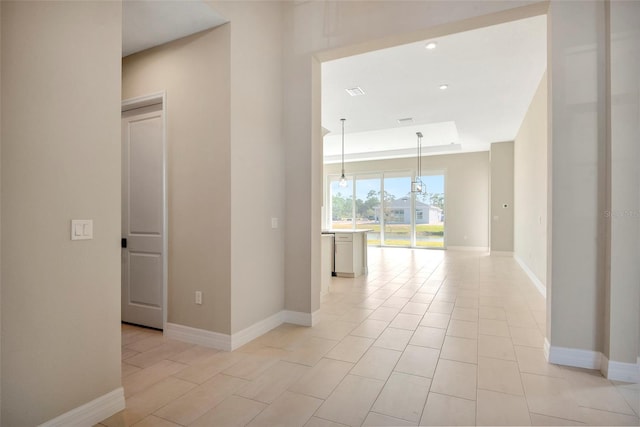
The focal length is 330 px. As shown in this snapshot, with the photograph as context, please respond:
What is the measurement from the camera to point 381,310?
162 inches

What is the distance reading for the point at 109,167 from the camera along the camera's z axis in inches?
79.5

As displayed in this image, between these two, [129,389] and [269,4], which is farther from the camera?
[269,4]

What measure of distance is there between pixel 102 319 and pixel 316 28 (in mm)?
3226

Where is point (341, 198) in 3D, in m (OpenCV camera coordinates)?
(0.83, -0.58, 12.84)

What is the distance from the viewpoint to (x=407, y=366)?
8.54 ft

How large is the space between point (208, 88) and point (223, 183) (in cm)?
90

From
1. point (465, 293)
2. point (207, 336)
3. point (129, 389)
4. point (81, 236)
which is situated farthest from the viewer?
point (465, 293)

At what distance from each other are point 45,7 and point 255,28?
74.9 inches

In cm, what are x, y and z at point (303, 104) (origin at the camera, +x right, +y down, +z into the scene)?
(-18, -117, 358)

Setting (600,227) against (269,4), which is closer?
(600,227)

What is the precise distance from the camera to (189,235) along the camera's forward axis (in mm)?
3154

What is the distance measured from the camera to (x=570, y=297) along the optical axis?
2.59m

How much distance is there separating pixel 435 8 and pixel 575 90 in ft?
4.41

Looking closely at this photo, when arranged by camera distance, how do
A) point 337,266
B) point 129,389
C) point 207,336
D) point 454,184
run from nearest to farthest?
point 129,389 → point 207,336 → point 337,266 → point 454,184

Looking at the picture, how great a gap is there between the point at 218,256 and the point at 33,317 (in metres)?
1.44

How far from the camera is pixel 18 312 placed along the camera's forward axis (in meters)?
1.62

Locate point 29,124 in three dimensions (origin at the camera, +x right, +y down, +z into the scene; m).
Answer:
(-1.45, -0.44, 1.66)

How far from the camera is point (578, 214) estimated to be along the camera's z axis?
8.45ft

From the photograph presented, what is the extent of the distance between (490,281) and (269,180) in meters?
4.57

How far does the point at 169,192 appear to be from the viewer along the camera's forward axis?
3.26 metres

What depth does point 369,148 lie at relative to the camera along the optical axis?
10812 millimetres

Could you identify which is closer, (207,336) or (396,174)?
(207,336)
